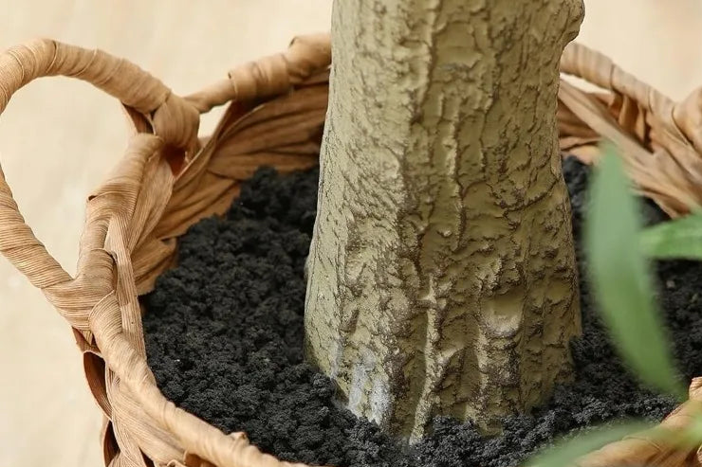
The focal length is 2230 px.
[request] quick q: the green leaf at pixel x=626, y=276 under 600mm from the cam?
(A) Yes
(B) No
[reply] (A) Yes
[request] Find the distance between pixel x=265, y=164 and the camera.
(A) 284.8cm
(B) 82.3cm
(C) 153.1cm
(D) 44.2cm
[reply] (B) 82.3cm
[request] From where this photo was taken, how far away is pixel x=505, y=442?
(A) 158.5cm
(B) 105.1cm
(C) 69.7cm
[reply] (C) 69.7cm
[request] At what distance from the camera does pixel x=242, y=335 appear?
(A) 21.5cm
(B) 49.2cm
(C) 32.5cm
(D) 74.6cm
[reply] (D) 74.6cm
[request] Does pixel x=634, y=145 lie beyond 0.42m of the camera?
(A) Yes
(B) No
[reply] (A) Yes
